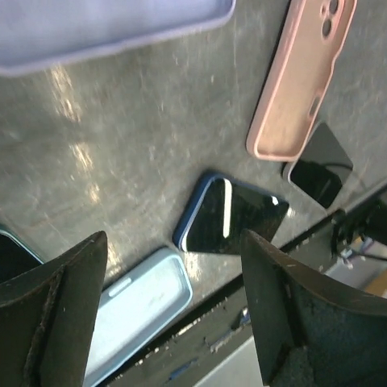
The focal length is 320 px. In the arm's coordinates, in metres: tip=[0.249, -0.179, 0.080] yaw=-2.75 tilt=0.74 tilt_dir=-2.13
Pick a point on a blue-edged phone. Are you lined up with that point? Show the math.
Blue-edged phone: pixel (228, 212)
Where the gripper would land if it went straight down: (104, 182)
Offset right in the picture ~ 0.107 m
Offset up in the picture ~ -0.057 m
Picture right, in the arm's axes = (cos(yaw), sin(yaw)) = (cos(-2.75), sin(-2.75)) = (-0.924, -0.382)
Picture up, in the arm's axes = (-sin(yaw), cos(yaw)) = (0.382, -0.924)
Move = offset right * picture right + offset up * picture up = 0.107 * (-0.924, -0.382) + (-0.057) * (0.382, -0.924) = (-0.121, 0.012) m
Goal = tip + move = (0.249, -0.179) + (-0.121, 0.012) = (0.128, -0.167) m
Length of the move = sqrt((-0.121)**2 + 0.012**2) = 0.122 m
Lined up (within 0.02 m)? 0.122 >= 0.02, so no
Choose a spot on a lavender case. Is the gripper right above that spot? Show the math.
Lavender case: pixel (92, 27)
Where the gripper would land if it went straight down: (104, 182)
Offset right in the picture ~ 0.000 m
Offset up in the picture ~ 0.087 m
Picture right, in the arm's axes = (cos(yaw), sin(yaw)) = (cos(-2.75), sin(-2.75)) = (-0.924, -0.382)
Picture up, in the arm's axes = (-sin(yaw), cos(yaw)) = (0.382, -0.924)
Move = offset right * picture right + offset up * picture up = 0.000 * (-0.924, -0.382) + 0.087 * (0.382, -0.924) = (0.033, -0.080) m
Goal = tip + move = (0.249, -0.179) + (0.033, -0.080) = (0.282, -0.259) m
Length of the move = sqrt(0.033**2 + (-0.080)**2) = 0.087 m
Lined up (within 0.02 m)? 0.087 >= 0.02, so no
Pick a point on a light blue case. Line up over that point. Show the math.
Light blue case: pixel (140, 310)
Where the gripper would land if it went straight down: (104, 182)
Offset right in the picture ~ 0.018 m
Offset up in the picture ~ -0.126 m
Picture right, in the arm's axes = (cos(yaw), sin(yaw)) = (cos(-2.75), sin(-2.75)) = (-0.924, -0.382)
Picture up, in the arm's axes = (-sin(yaw), cos(yaw)) = (0.382, -0.924)
Move = offset right * picture right + offset up * picture up = 0.018 * (-0.924, -0.382) + (-0.126) * (0.382, -0.924) = (-0.065, 0.110) m
Goal = tip + move = (0.249, -0.179) + (-0.065, 0.110) = (0.184, -0.069) m
Length of the move = sqrt((-0.065)**2 + 0.110**2) = 0.128 m
Lined up before the move (within 0.02 m)? 0.128 >= 0.02, so no
